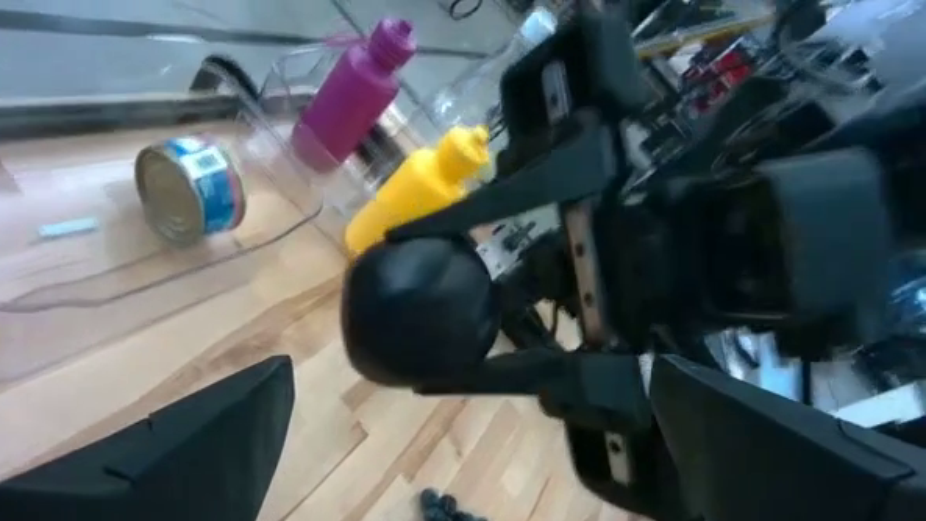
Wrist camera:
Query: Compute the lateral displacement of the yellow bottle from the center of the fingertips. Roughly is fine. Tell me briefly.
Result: About 2 cm to the left.
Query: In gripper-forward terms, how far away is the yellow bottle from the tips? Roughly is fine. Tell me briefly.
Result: Something like 40 cm.
